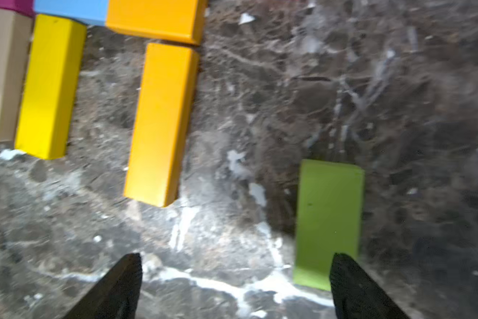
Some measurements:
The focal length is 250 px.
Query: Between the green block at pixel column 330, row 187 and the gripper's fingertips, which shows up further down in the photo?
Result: The gripper's fingertips are further down in the photo.
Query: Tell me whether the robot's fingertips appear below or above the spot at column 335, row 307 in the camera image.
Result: The robot's fingertips appear above the spot at column 335, row 307 in the camera image.
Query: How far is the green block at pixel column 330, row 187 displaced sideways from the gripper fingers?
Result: 4.9 cm to the right, roughly.
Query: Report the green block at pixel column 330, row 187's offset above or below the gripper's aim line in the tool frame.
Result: Looks like 0.4 cm up.
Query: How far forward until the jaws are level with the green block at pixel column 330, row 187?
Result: Roughly 3.7 cm.
